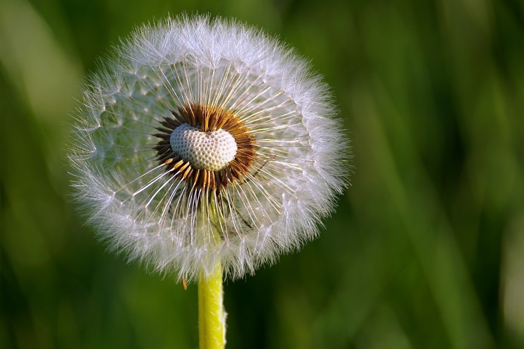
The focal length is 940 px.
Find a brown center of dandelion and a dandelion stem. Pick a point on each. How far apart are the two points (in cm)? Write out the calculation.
Brown center of dandelion: at (205, 147), depth ≈ 14.5 cm
Dandelion stem: at (211, 311), depth ≈ 13.5 cm
Offset across the image ≈ 2.4 cm
Depth offset = 14.5 − 13.5 = 1.0 cm
Straight-line distance = √(offset across the image² + depth offset²) = √(2.4² + 1.0²) = 2.6 cm
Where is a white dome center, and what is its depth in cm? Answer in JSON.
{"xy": [204, 147], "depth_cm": 14.5}
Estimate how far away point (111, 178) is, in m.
0.158
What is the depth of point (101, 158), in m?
0.161
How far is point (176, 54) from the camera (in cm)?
16.0
